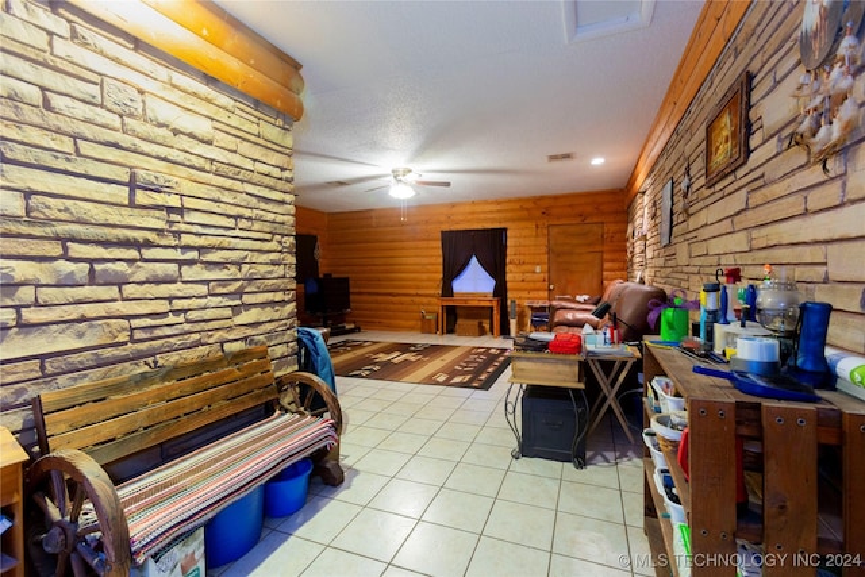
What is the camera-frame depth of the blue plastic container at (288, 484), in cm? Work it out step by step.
Edges: (309, 458), (267, 517)
Actual size across the view ≈ 36.3 cm
Size in the image = sqrt((309 - 267)^2 + (517 - 458)^2) = 72 px
Focal length ≈ 370 px
Distance = focal length * actual size / size in the image = 370 * 36.3 / 72 = 186.5 cm
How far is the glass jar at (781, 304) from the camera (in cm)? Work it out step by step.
Edges: (778, 280), (778, 334)
Actual size across the view ≈ 16.5 cm
Size in the image = 334 - 280 = 54 px
Distance = focal length * actual size / size in the image = 370 * 16.5 / 54 = 113.1 cm
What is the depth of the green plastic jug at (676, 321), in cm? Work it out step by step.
Edges: (675, 305), (675, 342)
Actual size across the view ≈ 16.1 cm
Size in the image = 342 - 305 = 37 px
Distance = focal length * actual size / size in the image = 370 * 16.1 / 37 = 161.0 cm
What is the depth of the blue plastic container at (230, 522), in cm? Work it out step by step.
Edges: (262, 486), (207, 568)
Actual size across the view ≈ 41.9 cm
Size in the image = sqrt((262 - 207)^2 + (568 - 486)^2) = 99 px
Distance = focal length * actual size / size in the image = 370 * 41.9 / 99 = 156.6 cm
